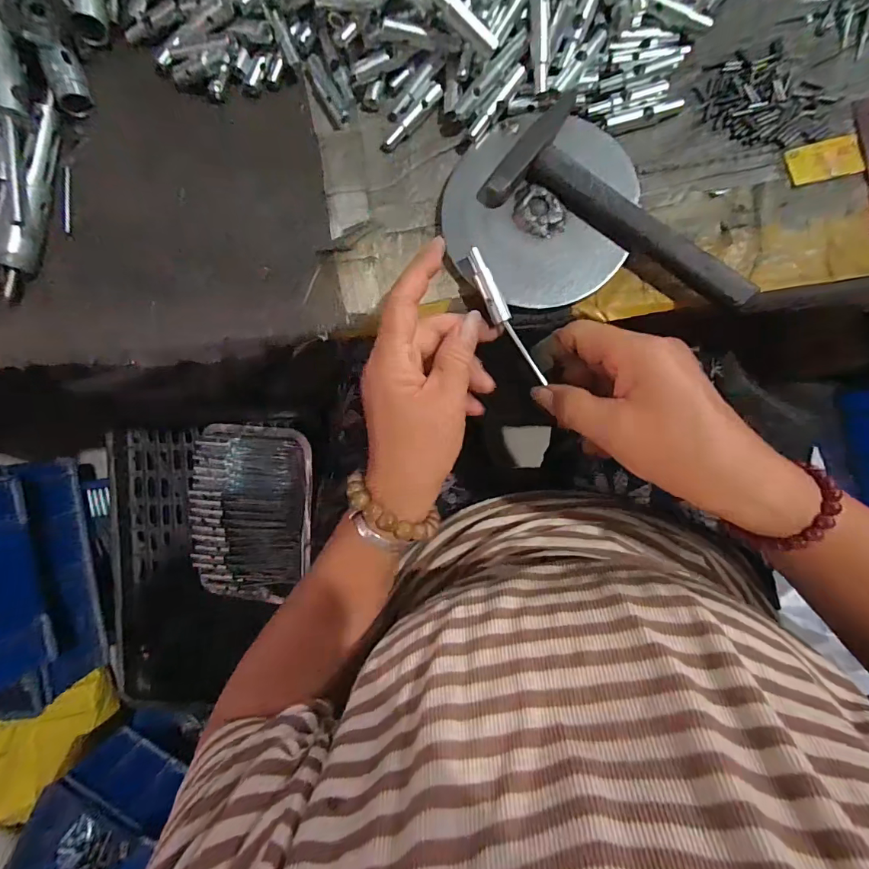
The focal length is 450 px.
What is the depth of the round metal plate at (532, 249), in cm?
29.2
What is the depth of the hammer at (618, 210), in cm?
28.4
